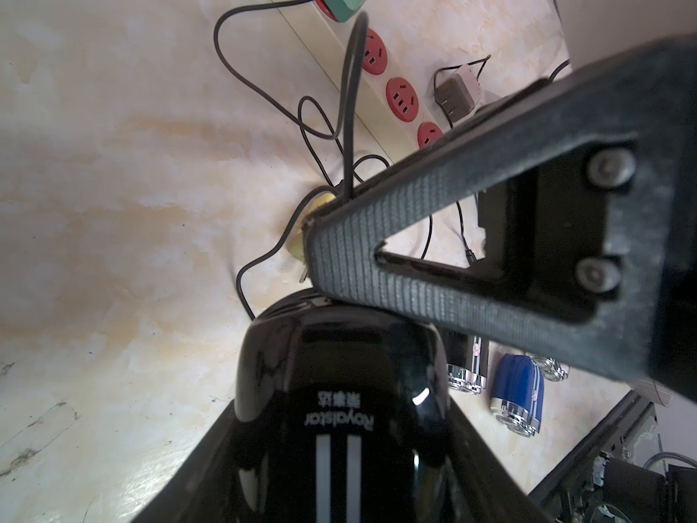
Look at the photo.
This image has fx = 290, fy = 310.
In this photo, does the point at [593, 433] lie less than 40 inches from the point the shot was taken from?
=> yep
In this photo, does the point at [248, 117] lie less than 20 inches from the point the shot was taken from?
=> yep
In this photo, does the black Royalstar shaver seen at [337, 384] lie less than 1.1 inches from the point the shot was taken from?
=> nope
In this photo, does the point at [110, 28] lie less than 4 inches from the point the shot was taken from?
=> nope
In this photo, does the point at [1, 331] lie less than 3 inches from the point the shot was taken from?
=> nope
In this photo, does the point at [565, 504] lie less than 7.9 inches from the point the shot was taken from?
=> nope
